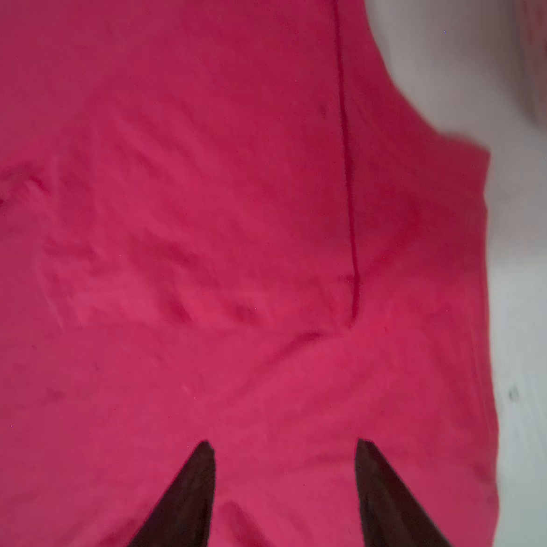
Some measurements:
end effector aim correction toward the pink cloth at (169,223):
Left by 67mm, then up by 30mm.
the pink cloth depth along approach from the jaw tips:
121mm.
